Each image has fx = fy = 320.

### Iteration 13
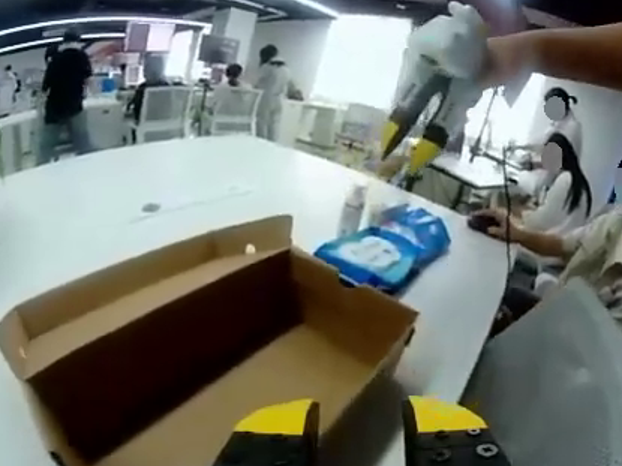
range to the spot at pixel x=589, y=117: 2.98 m

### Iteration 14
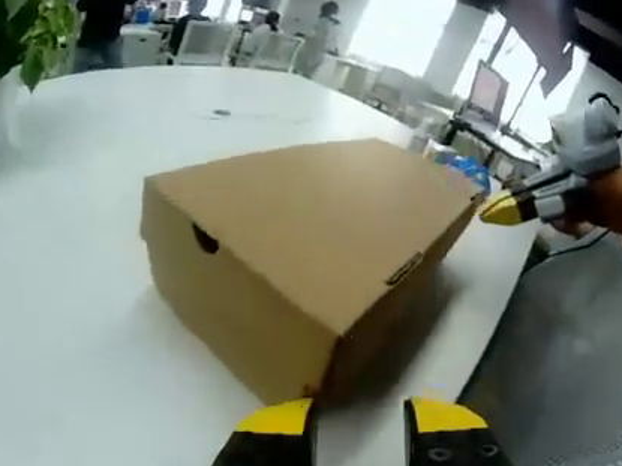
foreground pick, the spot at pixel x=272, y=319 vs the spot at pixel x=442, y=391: The spot at pixel x=272, y=319
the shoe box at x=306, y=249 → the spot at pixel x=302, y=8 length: 6.62 m

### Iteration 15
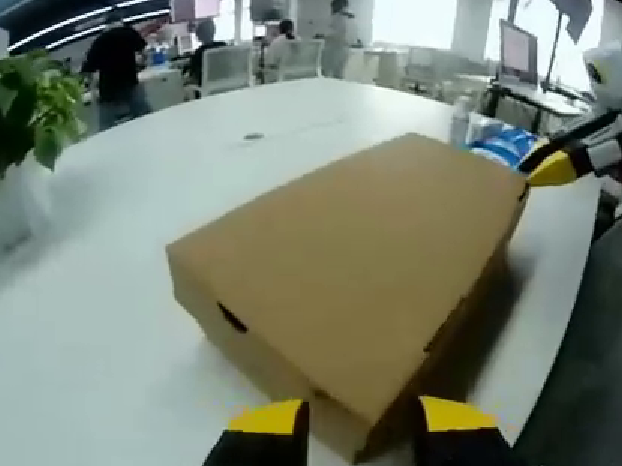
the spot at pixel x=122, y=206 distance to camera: 0.42 m

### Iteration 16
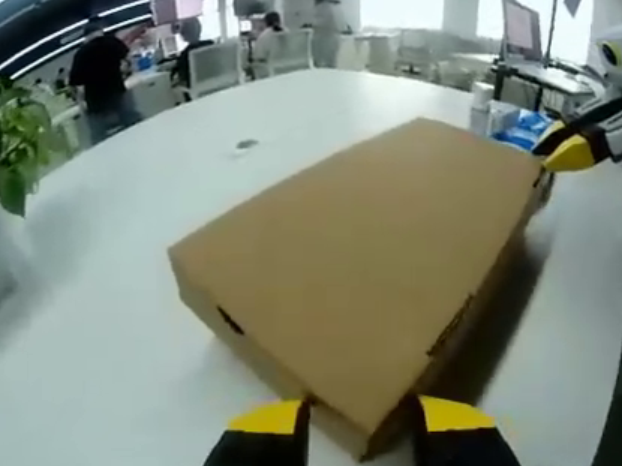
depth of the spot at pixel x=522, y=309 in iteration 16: 0.22 m
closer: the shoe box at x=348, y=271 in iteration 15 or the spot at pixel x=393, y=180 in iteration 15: The shoe box at x=348, y=271 in iteration 15
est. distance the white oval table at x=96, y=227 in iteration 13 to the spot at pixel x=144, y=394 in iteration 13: 0.39 m
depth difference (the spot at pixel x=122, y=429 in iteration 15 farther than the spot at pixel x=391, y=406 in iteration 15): 0.05 m
